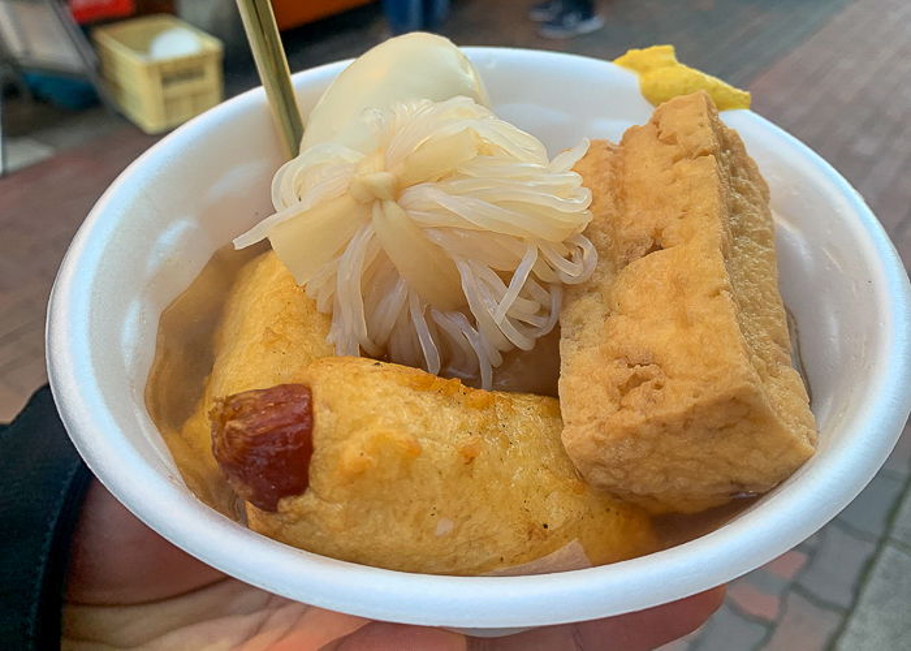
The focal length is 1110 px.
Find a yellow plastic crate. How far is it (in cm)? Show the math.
Location: (158, 77)
Endpoints: (93, 39), (217, 102)
Size in the image = √((217 − 93)² + (102 − 39)²) = 139 px
Real size ≈ 45.2 cm
Distance from the camera = focal length × real size / size in the image = 1110 × 45.2 / 139 = 360.9 cm
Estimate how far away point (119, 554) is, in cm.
149.5
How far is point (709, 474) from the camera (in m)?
1.170
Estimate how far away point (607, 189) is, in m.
1.382
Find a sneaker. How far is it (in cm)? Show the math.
Location: (570, 25)
Endpoints: (538, 30), (603, 20)
Size in the image = √((603 − 538)² + (30 − 20)²) = 66 px
Real size ≈ 26.2 cm
Distance from the camera = focal length × real size / size in the image = 1110 × 26.2 / 66 = 440.6 cm
